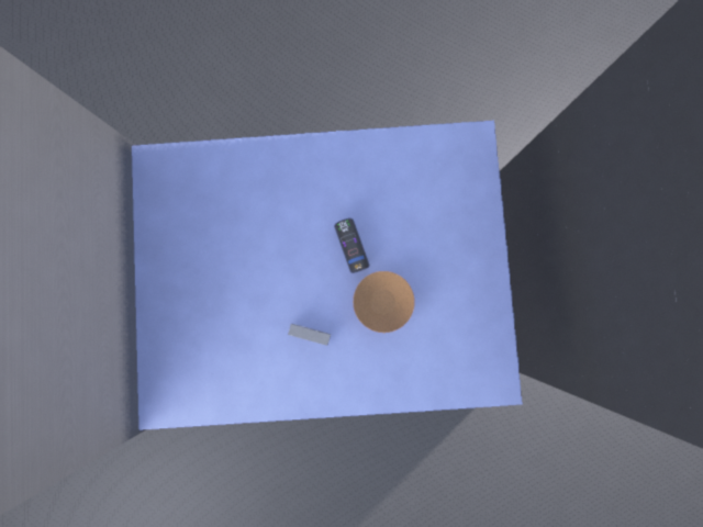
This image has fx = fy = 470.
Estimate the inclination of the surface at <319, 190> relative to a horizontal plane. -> 0°
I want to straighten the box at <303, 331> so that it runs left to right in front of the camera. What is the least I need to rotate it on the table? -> 15°
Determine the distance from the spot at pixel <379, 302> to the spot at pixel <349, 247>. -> 0.16 meters
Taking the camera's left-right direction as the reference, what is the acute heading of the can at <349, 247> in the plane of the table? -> 71°
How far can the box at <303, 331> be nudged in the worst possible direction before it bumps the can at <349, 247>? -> 0.16 meters
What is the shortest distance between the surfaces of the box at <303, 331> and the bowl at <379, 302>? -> 0.08 meters
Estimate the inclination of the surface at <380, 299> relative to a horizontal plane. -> 0°
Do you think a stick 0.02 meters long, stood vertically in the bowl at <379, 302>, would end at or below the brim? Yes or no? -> yes
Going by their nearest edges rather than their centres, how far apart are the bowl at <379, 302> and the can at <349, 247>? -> 0.02 meters
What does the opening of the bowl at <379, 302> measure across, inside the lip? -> 0.15 meters
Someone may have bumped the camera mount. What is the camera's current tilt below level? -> 85°
